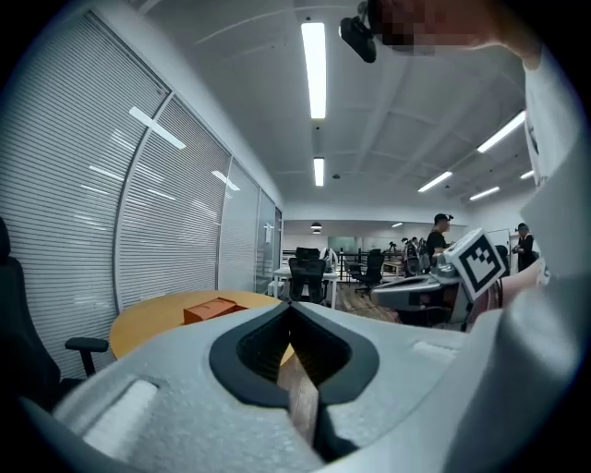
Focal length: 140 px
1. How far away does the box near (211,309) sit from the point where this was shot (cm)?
Approximately 58.2 centimeters
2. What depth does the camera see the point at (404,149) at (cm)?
Approximately 270.3 centimeters
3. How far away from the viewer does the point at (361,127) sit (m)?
Approximately 2.398 meters
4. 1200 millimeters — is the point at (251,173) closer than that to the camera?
Nope
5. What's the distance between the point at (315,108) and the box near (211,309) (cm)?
Approximately 223.6 centimeters
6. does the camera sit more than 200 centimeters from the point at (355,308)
Yep
